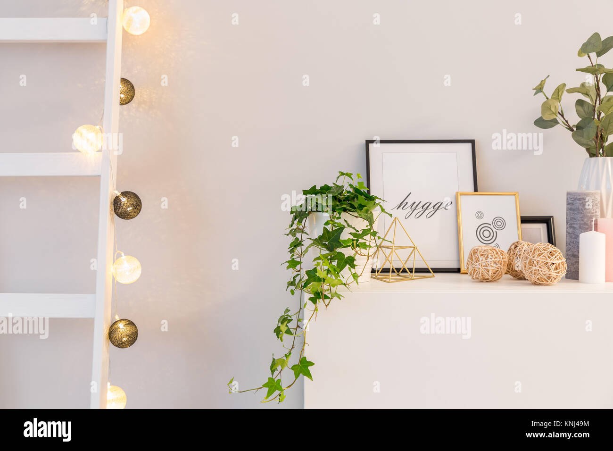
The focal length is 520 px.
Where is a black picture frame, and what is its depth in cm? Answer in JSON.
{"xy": [422, 142], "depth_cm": 133.6}
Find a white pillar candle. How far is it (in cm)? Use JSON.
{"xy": [592, 257], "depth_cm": 113.3}
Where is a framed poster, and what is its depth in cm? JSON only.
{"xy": [422, 193], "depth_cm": 132.3}
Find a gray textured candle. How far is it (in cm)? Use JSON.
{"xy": [578, 224], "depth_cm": 119.9}
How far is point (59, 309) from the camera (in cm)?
116.2
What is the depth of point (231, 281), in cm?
134.9
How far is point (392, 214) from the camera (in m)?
1.292
